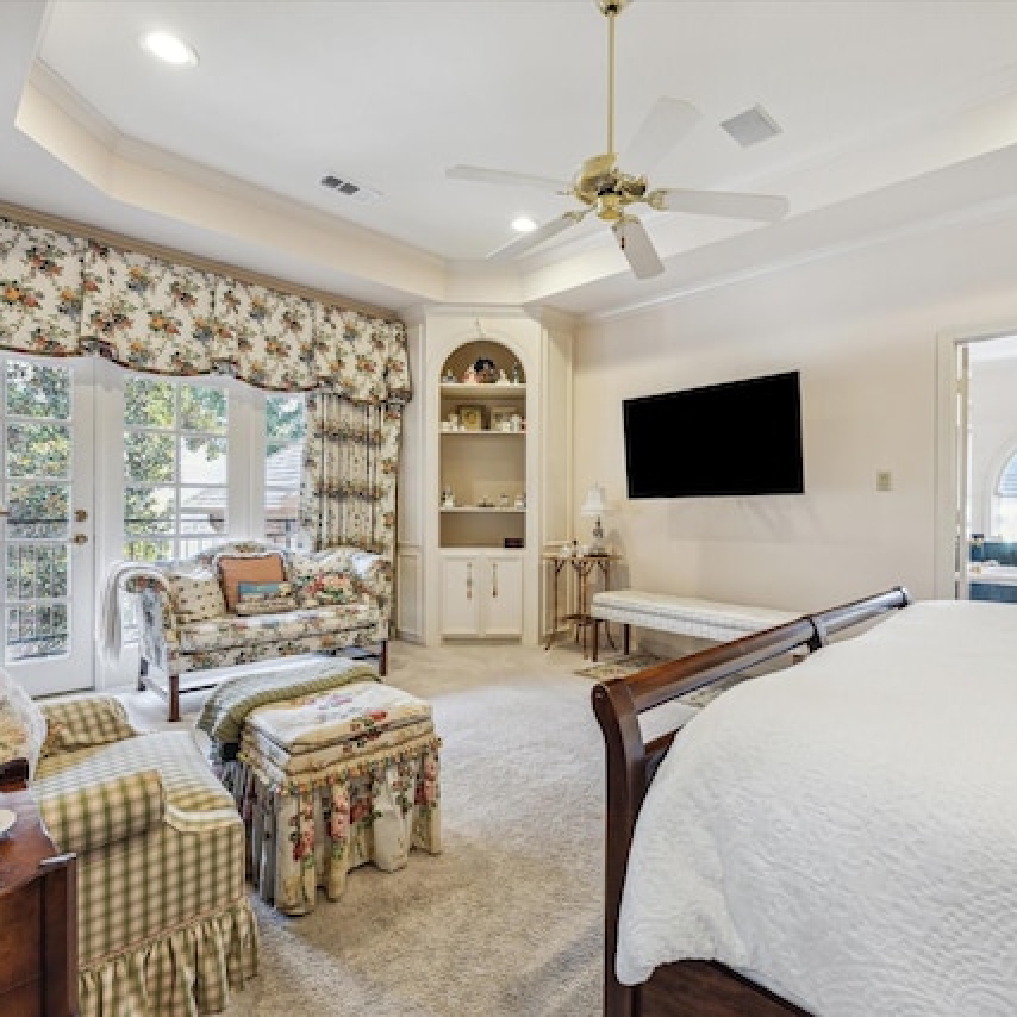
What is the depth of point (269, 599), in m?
4.004
